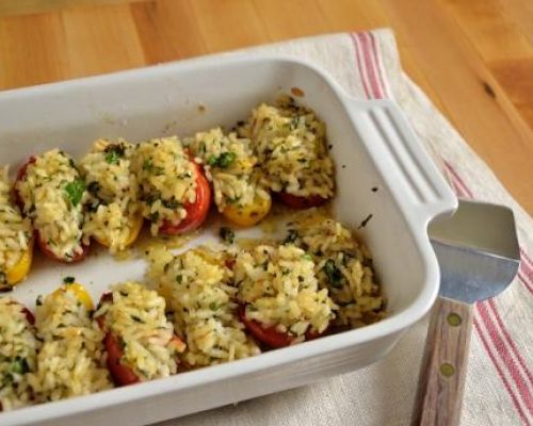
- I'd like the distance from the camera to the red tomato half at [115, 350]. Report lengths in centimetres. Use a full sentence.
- The range from the camera to the red tomato half at [115, 350] is 58.3 cm.
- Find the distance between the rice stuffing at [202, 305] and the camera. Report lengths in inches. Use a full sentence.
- The rice stuffing at [202, 305] appears at a camera distance of 23.9 in.
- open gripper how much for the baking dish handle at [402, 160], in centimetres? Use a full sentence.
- The estimated width of the baking dish handle at [402, 160] is 2.8 cm.
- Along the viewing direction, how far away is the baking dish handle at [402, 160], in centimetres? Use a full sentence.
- The range from the camera to the baking dish handle at [402, 160] is 64.1 cm.
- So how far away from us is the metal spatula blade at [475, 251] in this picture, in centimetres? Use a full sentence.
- From the lens, the metal spatula blade at [475, 251] is about 63.9 cm away.
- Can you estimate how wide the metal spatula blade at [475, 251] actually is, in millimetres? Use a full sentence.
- The true width of the metal spatula blade at [475, 251] is 58 mm.
